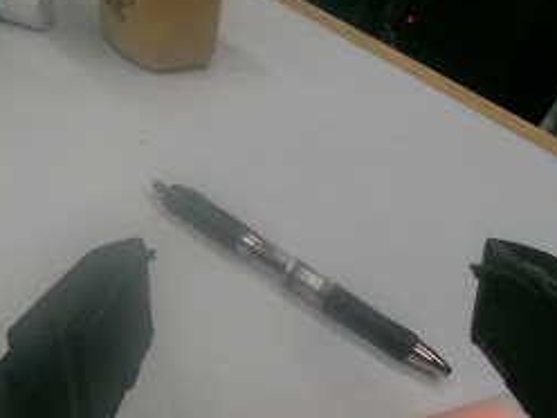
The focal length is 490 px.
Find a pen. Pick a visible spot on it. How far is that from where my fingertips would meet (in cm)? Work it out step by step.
Where the fingertips would meet: at (311, 284), depth ≈ 11.2 cm
Pen: at (185, 203), depth ≈ 21.7 cm
Forward = object depth - fingertip depth = 21.7 - 11.2 = 10.5 cm
Right of the fingertips ≈ -4.8 cm
Down from the fingertips ≈ -3.0 cm
Straight-line distance = √(forward² + right² + down²) = √(10.5² + (-4.8)² + (-3.0)²) = 11.9 cm
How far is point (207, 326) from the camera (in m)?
0.181
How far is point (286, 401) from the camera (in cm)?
16.6
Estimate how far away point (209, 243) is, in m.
0.213
